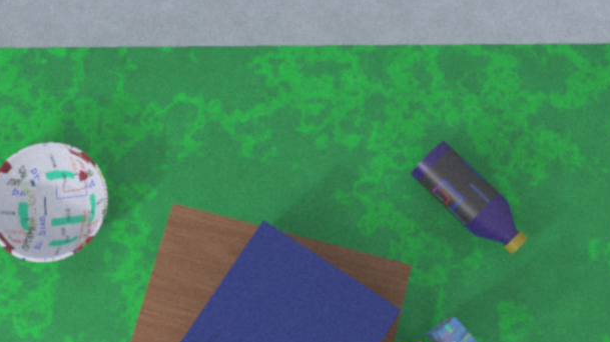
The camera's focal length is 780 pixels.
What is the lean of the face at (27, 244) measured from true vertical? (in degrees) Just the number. 34
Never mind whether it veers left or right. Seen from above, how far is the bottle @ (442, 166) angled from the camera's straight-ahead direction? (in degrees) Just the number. 43
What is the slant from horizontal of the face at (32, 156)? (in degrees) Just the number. 69
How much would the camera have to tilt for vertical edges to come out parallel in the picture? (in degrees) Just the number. 77
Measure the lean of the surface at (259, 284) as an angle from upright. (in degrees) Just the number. 90
